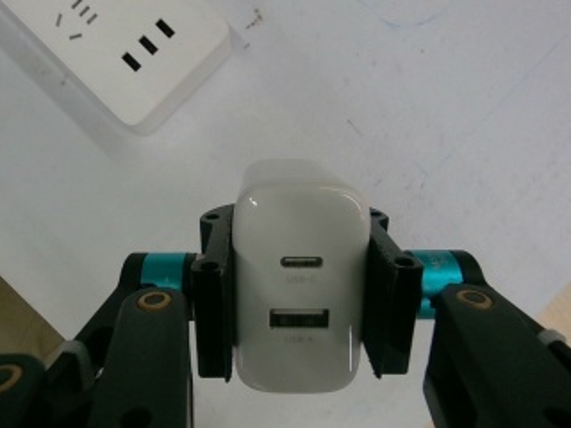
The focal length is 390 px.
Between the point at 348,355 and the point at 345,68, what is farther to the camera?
the point at 345,68

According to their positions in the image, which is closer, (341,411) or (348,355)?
(348,355)

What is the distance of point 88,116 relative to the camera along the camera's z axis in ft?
0.799

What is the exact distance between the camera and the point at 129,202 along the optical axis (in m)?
0.248

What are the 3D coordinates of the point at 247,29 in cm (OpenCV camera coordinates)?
(-2.6, -12.2, 25.4)

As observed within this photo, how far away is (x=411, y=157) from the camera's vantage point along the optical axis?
0.268 meters

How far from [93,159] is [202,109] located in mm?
79

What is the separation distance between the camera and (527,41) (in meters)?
0.276

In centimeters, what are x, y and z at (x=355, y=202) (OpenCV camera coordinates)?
(1.5, -0.3, 8.7)

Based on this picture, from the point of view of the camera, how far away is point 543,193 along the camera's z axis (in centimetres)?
27.9

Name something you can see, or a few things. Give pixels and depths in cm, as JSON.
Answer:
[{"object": "charger", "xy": [300, 307], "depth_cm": 9.1}]

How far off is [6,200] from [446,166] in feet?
0.966

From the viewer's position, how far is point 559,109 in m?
0.279

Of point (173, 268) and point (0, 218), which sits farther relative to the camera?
point (0, 218)

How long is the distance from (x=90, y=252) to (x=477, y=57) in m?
0.290

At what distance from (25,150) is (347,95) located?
0.216m

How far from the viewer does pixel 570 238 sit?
0.282 metres

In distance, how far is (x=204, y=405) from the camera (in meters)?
0.255
